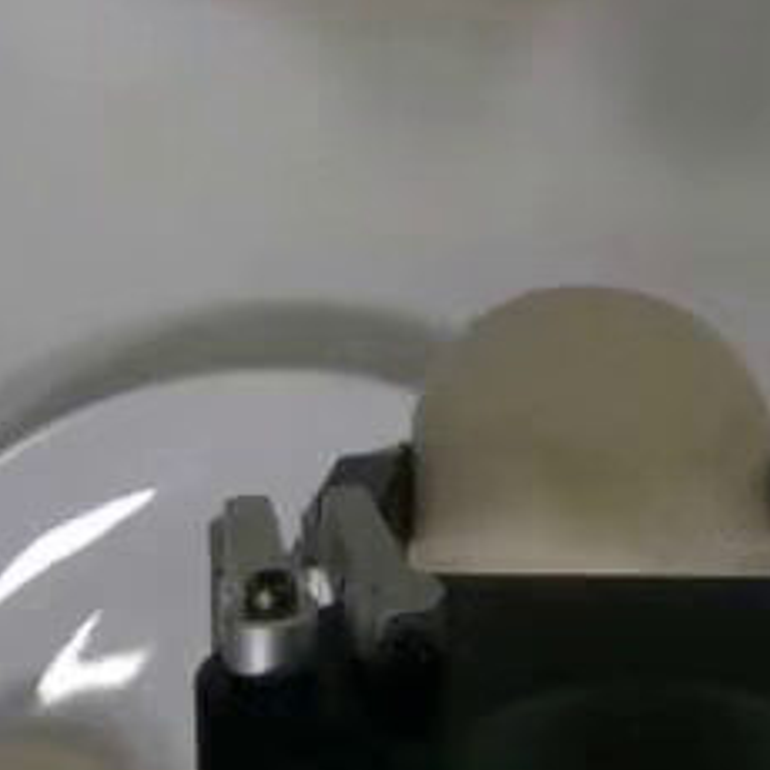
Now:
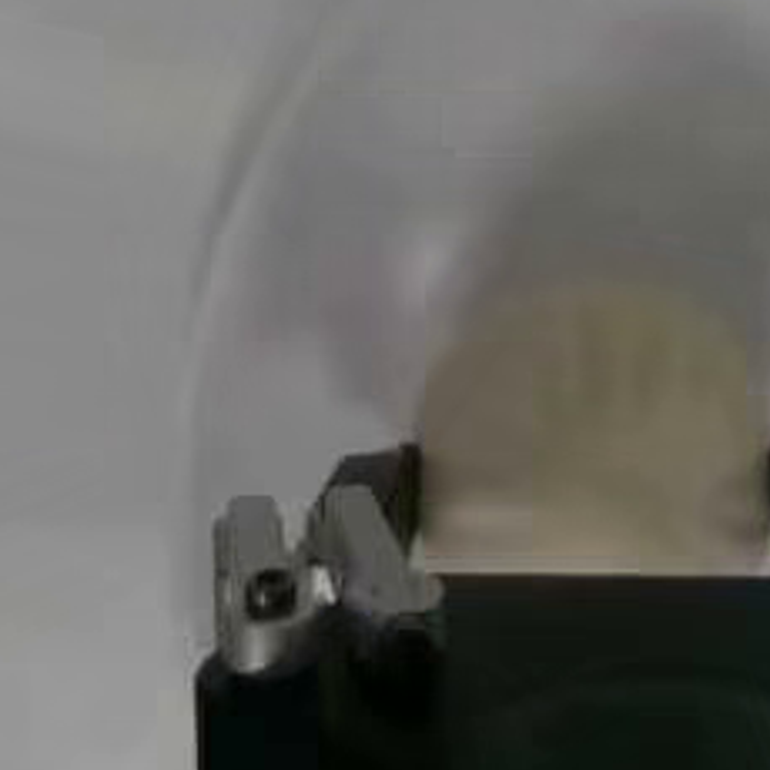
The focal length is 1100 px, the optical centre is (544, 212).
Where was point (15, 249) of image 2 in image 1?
out of view
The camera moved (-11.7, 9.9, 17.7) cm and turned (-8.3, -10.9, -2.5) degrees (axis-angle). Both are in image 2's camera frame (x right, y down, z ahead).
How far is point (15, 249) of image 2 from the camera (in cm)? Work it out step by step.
In image 1: out of view, so can't triangulate
Estimated depth ≈ 24.9 cm
